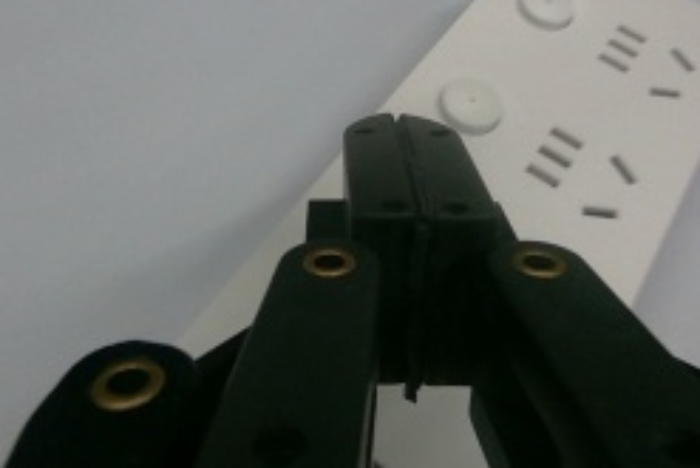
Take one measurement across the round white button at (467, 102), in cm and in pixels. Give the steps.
Actual span ≈ 1.5 cm
Endpoints: (456, 79), (483, 133)
Span in pixels = √((483 - 456)² + (133 - 79)²) = 60 px
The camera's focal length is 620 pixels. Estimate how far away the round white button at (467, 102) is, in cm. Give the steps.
Depth = focal length · actual span / span in pixels = 620 · 1.5 / 60 = 15.5 cm
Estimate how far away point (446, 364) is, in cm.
8.7
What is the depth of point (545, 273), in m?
0.076
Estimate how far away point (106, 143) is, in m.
0.171
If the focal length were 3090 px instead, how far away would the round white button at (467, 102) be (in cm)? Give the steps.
Depth = focal length · actual span / span in pixels = 3090 · 1.5 / 60 = 77.2 cm
